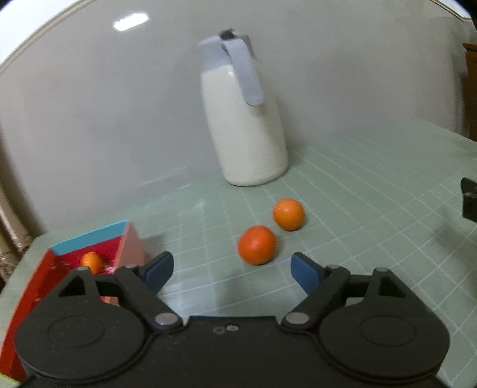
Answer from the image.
Question: More than 1.6 centimeters wide: is that true of the orange round fruit seen at 257,243? Return a boolean.
Answer: True

Question: Looking at this photo, what's the depth of the orange round fruit seen at 257,243 in cm? No need to be exact.
Answer: 21 centimeters

